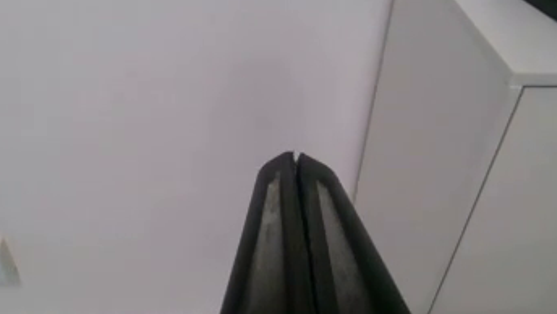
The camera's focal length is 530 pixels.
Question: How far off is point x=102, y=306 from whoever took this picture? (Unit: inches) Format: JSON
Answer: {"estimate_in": 26.7}

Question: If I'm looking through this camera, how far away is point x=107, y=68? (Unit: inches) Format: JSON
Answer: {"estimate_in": 18.5}

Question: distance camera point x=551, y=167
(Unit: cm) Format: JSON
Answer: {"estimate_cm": 30.6}

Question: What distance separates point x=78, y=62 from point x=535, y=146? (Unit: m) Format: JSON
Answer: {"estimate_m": 0.366}

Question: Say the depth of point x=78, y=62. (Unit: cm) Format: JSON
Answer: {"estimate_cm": 46.4}

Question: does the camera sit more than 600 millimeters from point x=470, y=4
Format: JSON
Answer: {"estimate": false}

